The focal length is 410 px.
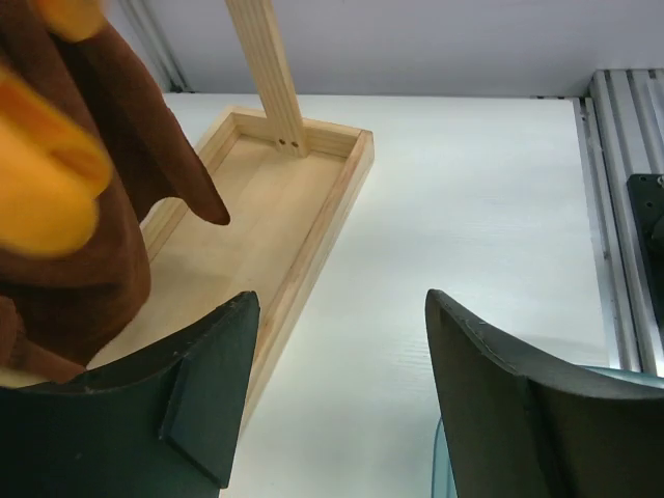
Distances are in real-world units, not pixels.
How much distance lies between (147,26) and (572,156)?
2.280ft

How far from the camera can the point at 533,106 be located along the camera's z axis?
594mm

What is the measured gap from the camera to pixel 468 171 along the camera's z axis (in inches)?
21.49

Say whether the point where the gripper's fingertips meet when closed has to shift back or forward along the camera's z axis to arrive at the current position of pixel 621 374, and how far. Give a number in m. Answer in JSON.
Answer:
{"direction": "forward", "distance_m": 0.172}

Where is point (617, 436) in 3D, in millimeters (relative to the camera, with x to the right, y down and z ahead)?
(35, 23, 49)

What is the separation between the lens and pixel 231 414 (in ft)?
0.381

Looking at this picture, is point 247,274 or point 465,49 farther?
point 465,49

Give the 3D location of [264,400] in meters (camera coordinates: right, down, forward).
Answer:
(-0.076, 0.158, 0.421)

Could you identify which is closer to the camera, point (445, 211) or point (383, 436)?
point (383, 436)

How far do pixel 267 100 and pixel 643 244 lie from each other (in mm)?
470

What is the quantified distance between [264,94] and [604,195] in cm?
43.9

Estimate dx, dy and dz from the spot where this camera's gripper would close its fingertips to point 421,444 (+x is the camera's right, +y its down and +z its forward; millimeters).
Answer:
(79, 166, 233)

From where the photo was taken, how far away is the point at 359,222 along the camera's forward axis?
20.57 inches

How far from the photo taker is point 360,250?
501 mm

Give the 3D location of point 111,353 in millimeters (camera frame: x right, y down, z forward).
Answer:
(-260, 119, 463)

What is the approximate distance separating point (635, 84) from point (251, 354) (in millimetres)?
704

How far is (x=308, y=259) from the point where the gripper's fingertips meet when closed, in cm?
29.6

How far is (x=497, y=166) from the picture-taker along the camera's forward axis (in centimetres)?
54.4

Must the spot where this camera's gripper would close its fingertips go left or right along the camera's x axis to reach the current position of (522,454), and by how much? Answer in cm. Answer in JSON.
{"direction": "right", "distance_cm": 3.1}

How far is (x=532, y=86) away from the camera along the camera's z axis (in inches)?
25.94

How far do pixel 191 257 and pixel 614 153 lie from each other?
1.854ft

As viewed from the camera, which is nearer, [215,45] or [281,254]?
[281,254]

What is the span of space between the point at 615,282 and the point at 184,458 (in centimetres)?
49.1

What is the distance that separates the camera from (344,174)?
19.56 inches

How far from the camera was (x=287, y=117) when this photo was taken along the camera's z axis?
1.689 feet

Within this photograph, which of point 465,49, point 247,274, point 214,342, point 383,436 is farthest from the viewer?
point 465,49

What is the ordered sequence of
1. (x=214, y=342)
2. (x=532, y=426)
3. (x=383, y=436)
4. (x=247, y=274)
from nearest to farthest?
(x=532, y=426)
(x=214, y=342)
(x=383, y=436)
(x=247, y=274)
